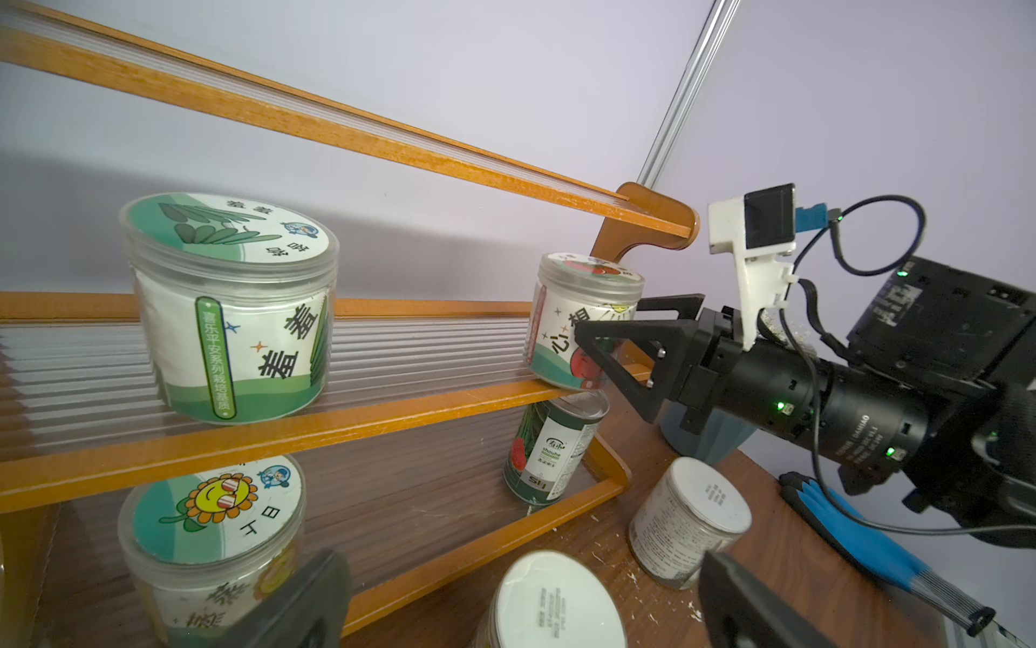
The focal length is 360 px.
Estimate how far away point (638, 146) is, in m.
0.70
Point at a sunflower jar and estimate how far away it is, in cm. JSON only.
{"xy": [212, 528], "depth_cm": 19.4}
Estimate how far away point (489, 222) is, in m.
0.57
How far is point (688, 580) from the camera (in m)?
0.37
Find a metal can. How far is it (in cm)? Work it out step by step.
Pixel: (551, 448)
Edges: (520, 426), (582, 459)
Size in pixels = sqrt((582 - 520)**2 + (459 - 426)**2) = 70 px
Real size ~ 6.7 cm
Depth = focal length * real size / size in pixels = 360 * 6.7 / 70 = 34.5 cm
